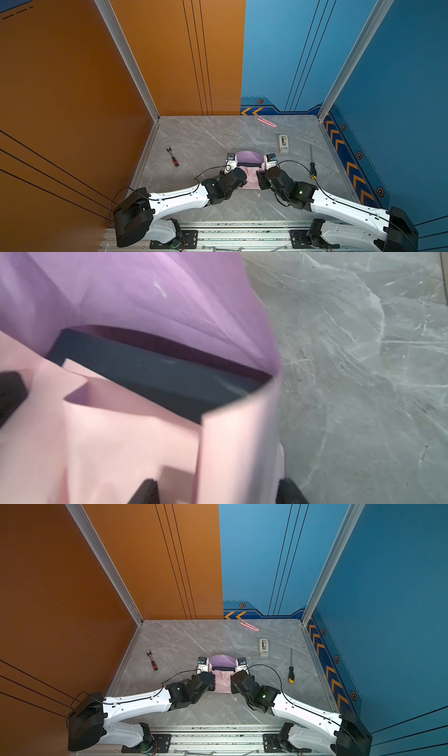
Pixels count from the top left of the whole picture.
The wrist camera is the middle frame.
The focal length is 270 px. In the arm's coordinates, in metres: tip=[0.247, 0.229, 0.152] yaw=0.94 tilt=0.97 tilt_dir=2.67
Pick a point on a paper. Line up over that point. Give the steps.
Paper: pixel (99, 274)
Spot straight below the gripper: (213, 492)
Error right in the image ≈ -0.058 m
Error up in the image ≈ 0.094 m
Image right, in the arm's axes = (cos(yaw), sin(yaw)) = (cos(0.94), sin(0.94)) = (0.590, 0.808)
Image up, in the arm's axes = (-sin(yaw), cos(yaw)) = (-0.808, 0.590)
Move = error right * image right + error up * image up = -0.058 * (0.590, 0.808) + 0.094 * (-0.808, 0.590) = (-0.110, 0.009) m
Target = tip + move = (0.247, 0.229) + (-0.110, 0.009) = (0.137, 0.238) m
Distance to move = sqrt((-0.110)^2 + 0.009^2) = 0.110 m
Already lined up (within 0.02 m)? 0.110 >= 0.02, so no
